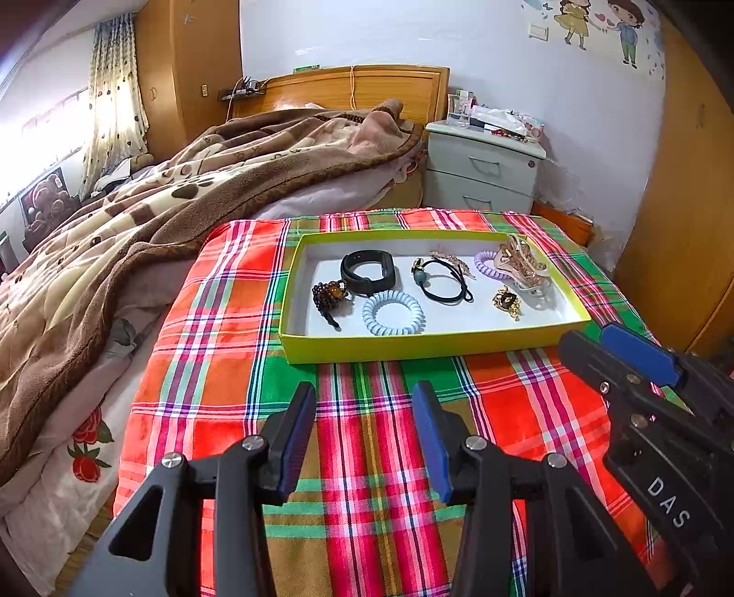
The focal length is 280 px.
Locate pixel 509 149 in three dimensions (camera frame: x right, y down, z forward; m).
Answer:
(0.455, -0.518, 0.678)

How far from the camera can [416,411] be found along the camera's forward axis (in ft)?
0.363

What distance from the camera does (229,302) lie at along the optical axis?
267mm

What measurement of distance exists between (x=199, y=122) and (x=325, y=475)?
205.0 centimetres

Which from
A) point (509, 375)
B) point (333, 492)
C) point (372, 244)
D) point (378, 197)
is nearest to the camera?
point (333, 492)

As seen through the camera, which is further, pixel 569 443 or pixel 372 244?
pixel 372 244

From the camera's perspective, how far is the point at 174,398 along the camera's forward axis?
18.6 centimetres

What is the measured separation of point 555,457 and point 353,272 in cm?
23.4

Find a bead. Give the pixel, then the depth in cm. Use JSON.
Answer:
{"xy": [441, 280], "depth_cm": 28.6}

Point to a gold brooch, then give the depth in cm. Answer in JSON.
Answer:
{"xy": [507, 301], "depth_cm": 24.9}

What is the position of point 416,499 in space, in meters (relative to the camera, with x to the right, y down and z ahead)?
(0.033, 0.112, 0.144)

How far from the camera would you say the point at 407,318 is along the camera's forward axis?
0.814 feet

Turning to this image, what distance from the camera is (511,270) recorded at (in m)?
0.264

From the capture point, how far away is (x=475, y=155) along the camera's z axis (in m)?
0.749

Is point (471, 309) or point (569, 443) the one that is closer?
point (569, 443)

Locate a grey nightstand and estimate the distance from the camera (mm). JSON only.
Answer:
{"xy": [484, 170], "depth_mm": 766}

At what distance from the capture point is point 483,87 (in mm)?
883

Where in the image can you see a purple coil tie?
[484,267]

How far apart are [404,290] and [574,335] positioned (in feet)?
0.599

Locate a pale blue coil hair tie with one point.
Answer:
(392, 312)

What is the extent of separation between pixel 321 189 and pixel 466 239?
1.217ft

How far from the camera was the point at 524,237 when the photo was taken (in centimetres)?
30.4

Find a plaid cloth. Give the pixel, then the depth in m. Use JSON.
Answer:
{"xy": [220, 331], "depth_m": 0.239}
